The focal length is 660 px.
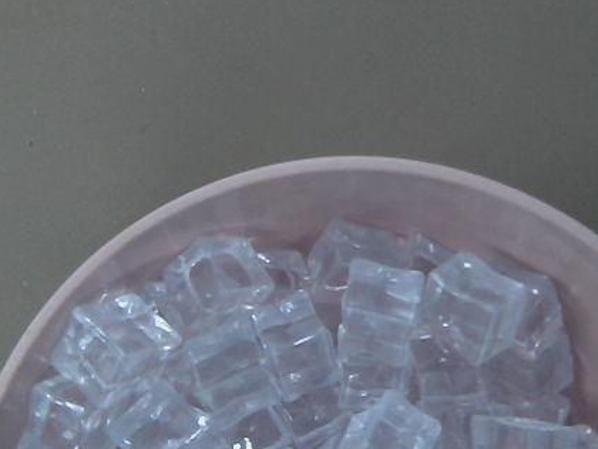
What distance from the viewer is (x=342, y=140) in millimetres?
267

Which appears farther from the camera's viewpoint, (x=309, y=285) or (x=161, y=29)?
(x=161, y=29)

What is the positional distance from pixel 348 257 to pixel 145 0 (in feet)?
0.476

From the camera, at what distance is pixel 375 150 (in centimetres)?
26.5

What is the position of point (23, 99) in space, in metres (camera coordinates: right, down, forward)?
(-0.115, -0.053, 0.282)

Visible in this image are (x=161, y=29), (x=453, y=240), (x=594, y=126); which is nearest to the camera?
(x=453, y=240)

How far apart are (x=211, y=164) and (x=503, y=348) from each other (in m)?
0.139

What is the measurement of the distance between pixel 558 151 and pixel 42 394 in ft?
0.659

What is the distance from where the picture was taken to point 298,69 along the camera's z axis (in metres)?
0.270

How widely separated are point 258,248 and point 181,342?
3.8 cm

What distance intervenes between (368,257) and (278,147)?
77mm

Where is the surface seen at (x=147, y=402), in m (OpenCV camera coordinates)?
(-0.043, 0.051, 0.197)

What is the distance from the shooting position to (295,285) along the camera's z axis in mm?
217

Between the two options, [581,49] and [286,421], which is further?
[581,49]

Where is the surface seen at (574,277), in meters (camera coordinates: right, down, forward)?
(0.079, 0.015, 0.187)

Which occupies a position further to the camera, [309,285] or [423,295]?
[309,285]

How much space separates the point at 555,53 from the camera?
25.8 cm

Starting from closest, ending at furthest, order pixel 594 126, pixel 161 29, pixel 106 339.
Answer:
pixel 106 339 → pixel 594 126 → pixel 161 29

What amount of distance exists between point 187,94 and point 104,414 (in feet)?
0.444

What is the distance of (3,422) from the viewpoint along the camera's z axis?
0.586 ft

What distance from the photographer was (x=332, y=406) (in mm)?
211

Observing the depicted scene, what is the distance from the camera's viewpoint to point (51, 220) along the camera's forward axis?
279mm

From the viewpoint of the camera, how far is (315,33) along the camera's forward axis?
0.269m
